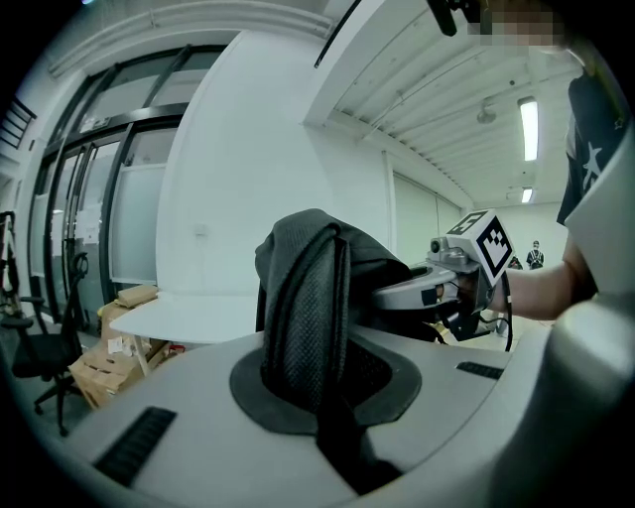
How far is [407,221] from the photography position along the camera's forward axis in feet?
7.269

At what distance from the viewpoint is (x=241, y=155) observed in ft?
3.543

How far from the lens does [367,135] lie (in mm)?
1447

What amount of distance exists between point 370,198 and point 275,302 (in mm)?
1845

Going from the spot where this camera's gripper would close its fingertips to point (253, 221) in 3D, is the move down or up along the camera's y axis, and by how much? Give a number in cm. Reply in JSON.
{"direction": "up", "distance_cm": 31.4}

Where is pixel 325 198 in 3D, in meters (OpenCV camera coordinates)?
(0.068, -0.538, 1.423)

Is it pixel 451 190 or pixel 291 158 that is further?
pixel 451 190

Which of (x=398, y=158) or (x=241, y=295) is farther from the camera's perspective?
(x=398, y=158)

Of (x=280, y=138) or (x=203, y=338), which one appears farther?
(x=280, y=138)

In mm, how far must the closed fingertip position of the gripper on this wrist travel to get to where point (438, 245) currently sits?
187

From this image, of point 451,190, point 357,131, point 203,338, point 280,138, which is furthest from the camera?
point 451,190

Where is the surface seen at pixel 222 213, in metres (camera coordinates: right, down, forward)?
(-0.768, -0.317, 1.056)

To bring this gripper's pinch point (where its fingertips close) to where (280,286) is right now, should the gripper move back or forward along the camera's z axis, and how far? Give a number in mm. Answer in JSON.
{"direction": "back", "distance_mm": 32}

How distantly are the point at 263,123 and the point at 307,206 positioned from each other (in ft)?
3.132

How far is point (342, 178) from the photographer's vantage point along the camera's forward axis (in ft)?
4.910

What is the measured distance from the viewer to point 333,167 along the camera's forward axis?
1450mm

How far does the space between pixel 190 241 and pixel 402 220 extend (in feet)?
8.670

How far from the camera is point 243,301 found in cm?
111.9

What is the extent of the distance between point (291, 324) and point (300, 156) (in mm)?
1573

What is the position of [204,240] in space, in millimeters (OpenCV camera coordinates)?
(-891, -100, 1003)

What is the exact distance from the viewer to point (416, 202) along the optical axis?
234.3cm

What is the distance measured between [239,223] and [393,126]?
7.066 ft

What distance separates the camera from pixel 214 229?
1.034m

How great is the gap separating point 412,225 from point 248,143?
2562 millimetres

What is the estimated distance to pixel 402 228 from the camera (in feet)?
7.083

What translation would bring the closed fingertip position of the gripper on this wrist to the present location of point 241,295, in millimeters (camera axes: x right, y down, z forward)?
(-640, 289, 1010)

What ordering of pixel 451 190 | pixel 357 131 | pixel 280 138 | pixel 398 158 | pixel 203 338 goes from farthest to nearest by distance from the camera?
pixel 451 190 > pixel 398 158 > pixel 357 131 > pixel 280 138 > pixel 203 338
